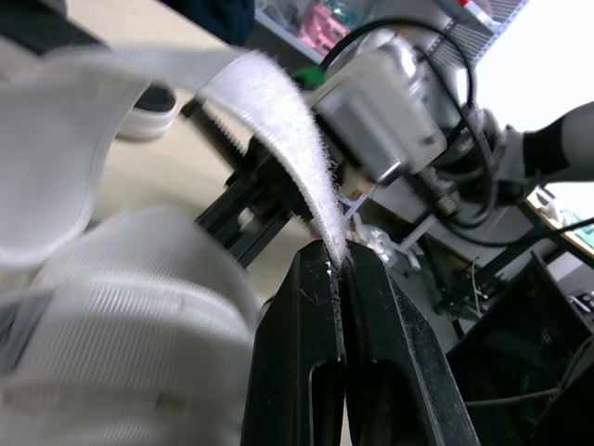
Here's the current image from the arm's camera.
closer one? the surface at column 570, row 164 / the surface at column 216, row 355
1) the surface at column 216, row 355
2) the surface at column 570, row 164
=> 1
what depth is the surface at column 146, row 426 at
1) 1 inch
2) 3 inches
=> 2
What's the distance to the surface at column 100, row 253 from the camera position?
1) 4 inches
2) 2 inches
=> 1
